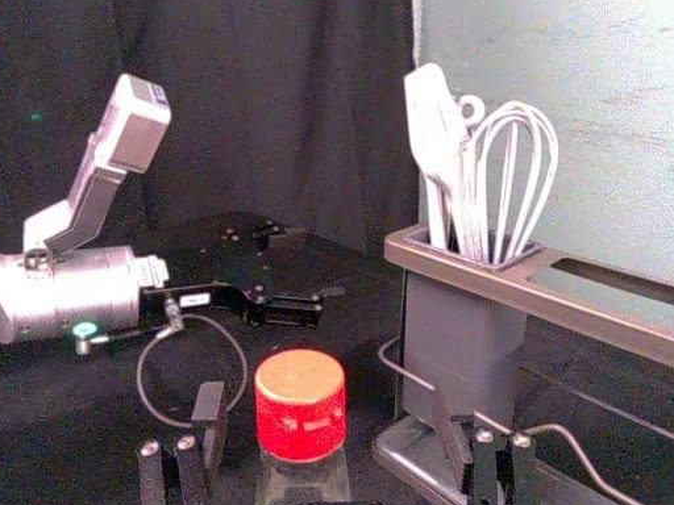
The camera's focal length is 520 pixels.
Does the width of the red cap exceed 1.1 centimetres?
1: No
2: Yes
2: Yes
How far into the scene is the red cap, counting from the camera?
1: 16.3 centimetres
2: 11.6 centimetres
1: 16.3 centimetres
